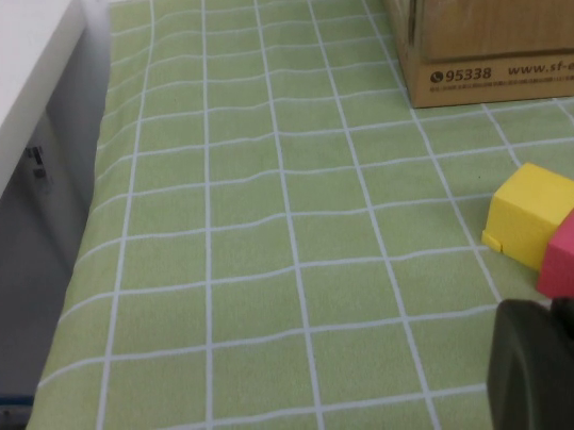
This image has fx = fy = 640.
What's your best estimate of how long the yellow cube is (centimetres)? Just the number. 4.9
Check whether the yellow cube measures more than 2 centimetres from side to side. yep
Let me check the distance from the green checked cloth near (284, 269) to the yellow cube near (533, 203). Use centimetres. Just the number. 13.0
